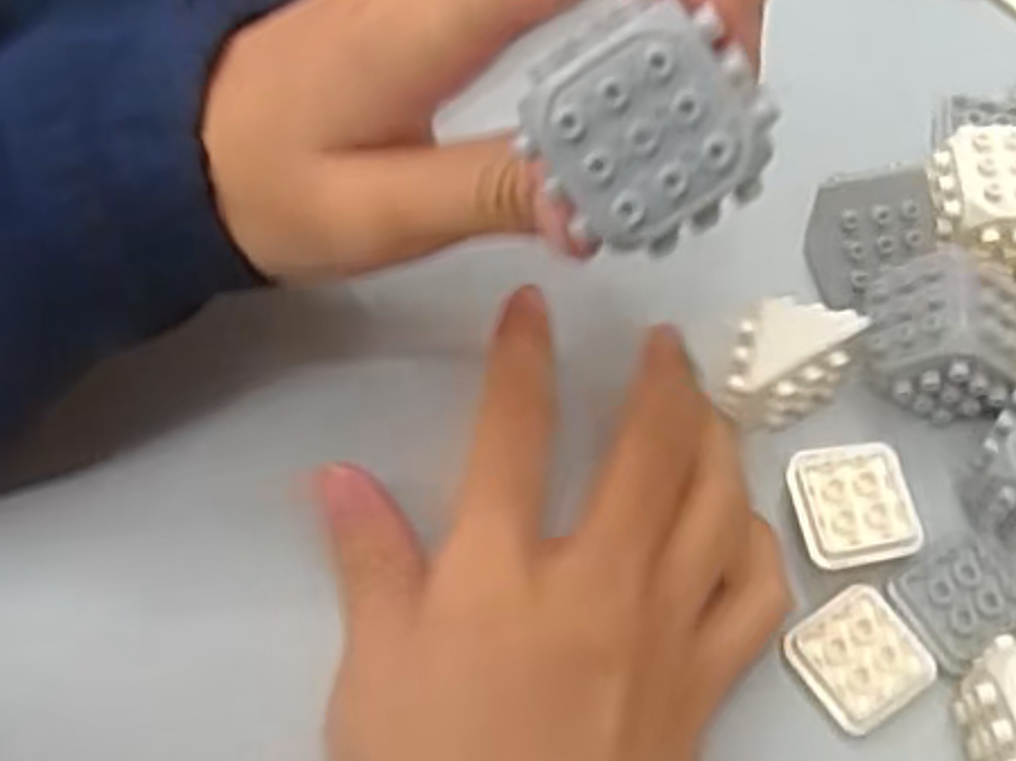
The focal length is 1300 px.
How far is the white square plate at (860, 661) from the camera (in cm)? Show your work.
Edges: (820, 605), (903, 714)
True size ≈ 3.2 cm
Apparent size = √((903 − 820)² + (714 − 605)²) = 137 px
Depth = focal length × true size / apparent size = 1300 × 3.2 / 137 = 30.4 cm
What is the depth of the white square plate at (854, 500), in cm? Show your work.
Edges: (828, 445), (863, 573)
True size ≈ 3.2 cm
Apparent size = √((863 − 828)² + (573 − 445)²) = 133 px
Depth = focal length × true size / apparent size = 1300 × 3.2 / 133 = 31.3 cm
